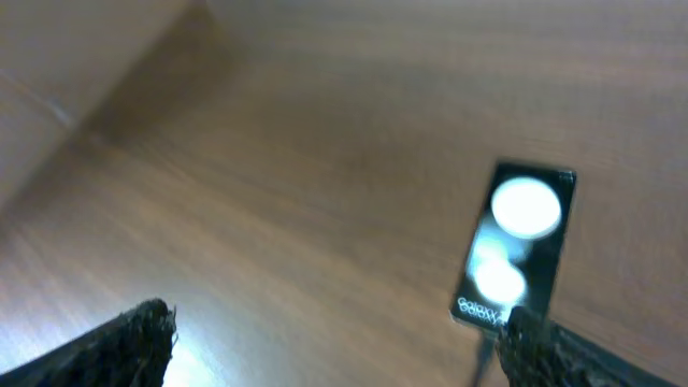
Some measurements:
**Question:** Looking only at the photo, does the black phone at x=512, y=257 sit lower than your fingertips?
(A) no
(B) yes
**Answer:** (A)

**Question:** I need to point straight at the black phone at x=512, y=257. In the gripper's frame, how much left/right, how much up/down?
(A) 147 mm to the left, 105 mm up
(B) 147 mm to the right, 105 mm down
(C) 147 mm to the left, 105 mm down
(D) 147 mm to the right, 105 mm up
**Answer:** (B)

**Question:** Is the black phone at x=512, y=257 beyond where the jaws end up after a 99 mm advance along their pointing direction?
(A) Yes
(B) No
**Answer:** (A)

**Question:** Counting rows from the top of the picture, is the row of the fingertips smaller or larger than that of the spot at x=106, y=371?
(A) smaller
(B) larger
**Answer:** (A)

